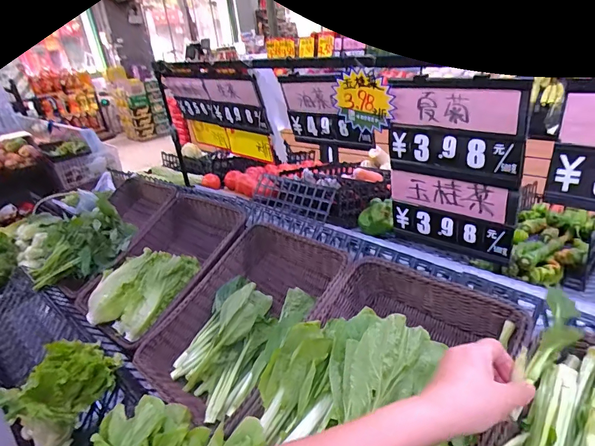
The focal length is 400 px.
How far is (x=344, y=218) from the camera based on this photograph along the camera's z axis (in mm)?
1085

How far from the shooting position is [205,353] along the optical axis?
750mm

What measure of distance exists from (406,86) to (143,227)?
28.14 inches

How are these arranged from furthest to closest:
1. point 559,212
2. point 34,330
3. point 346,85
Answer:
point 559,212
point 34,330
point 346,85

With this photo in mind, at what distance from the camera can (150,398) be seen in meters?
0.547

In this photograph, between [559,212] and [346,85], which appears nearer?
[346,85]

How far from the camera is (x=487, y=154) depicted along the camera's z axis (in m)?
0.621

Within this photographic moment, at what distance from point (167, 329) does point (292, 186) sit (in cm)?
52.4

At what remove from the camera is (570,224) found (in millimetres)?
1068

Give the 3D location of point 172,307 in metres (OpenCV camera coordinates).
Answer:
(-0.251, 0.172, 0.813)

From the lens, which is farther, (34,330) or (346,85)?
(34,330)

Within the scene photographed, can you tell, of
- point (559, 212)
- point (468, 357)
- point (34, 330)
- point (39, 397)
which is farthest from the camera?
point (559, 212)

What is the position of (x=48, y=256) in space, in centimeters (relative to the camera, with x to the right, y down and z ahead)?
(-61.2, 8.2, 98.7)

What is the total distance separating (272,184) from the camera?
1174 mm

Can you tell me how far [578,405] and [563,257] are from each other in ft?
1.377

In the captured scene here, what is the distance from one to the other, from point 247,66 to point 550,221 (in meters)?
0.901

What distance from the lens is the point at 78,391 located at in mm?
658

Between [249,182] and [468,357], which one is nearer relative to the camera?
[468,357]

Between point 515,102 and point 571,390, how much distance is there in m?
0.373

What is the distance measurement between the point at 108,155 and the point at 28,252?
4.937ft

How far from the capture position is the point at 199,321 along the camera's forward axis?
2.680 ft

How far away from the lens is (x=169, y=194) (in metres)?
1.094

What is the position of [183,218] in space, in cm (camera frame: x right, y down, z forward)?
(-30.3, -1.2, 106.9)
